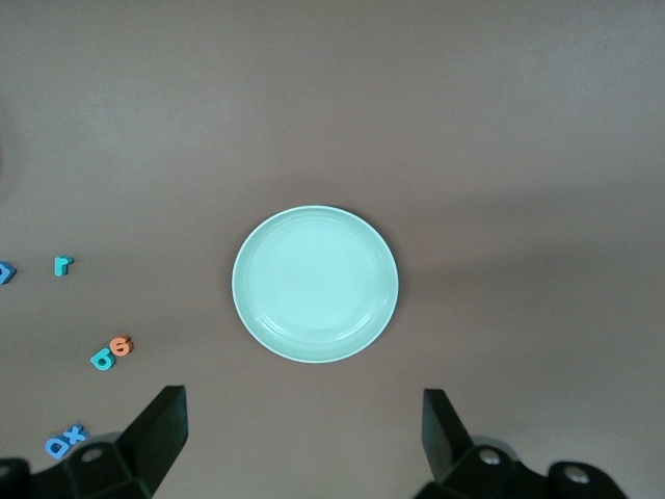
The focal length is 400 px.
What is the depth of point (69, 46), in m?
0.438
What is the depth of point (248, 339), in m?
0.526
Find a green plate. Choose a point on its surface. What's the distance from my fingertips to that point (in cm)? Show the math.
Where the fingertips would meet: at (308, 397), depth ~ 16.4 cm
Green plate: at (315, 283), depth ~ 50.2 cm
Ahead = object depth - fingertip depth = 50.2 - 16.4 = 33.8 cm
Right of the fingertips ~ -1.4 cm
Down from the fingertips ~ -2.0 cm
Straight-line distance = sqrt(ahead**2 + right**2 + down**2) = sqrt(33.8**2 + (-1.4)**2 + (-2.0)**2) = 33.9 cm
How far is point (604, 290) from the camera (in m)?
0.503
